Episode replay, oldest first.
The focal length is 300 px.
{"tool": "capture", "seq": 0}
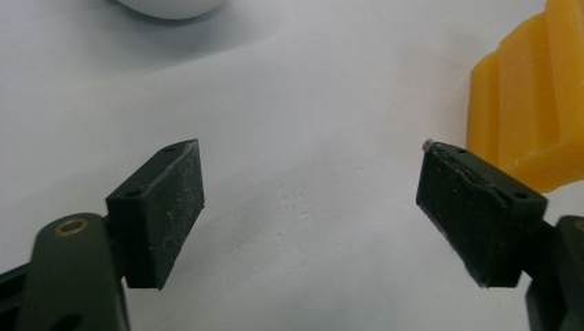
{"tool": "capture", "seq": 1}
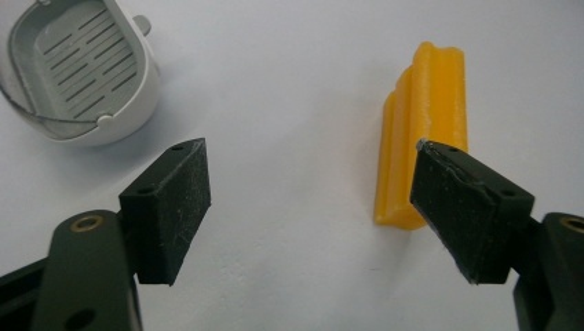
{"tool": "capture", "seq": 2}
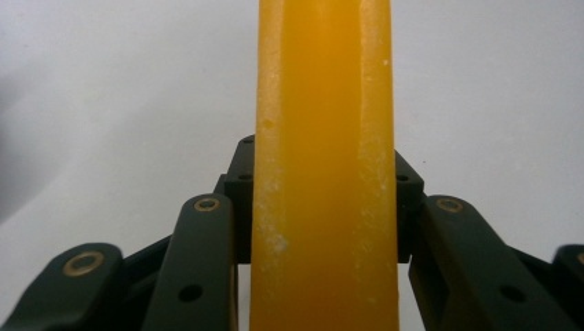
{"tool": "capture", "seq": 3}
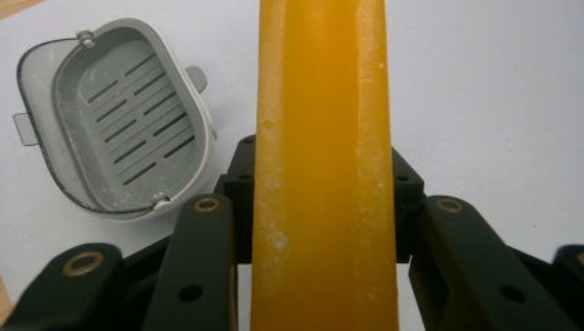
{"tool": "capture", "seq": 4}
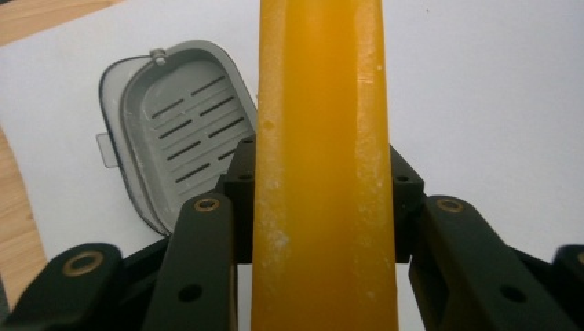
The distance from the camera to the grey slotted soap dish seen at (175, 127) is 198mm.
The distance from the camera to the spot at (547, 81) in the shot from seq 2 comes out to 190mm.
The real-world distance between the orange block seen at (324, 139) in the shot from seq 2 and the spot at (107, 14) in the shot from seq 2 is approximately 188mm.
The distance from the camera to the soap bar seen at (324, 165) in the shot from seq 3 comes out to 73mm.
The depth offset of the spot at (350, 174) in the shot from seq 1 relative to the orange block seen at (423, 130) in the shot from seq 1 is 59mm.
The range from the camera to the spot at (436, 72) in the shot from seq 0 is 211mm.
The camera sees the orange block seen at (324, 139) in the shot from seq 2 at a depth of 73mm.
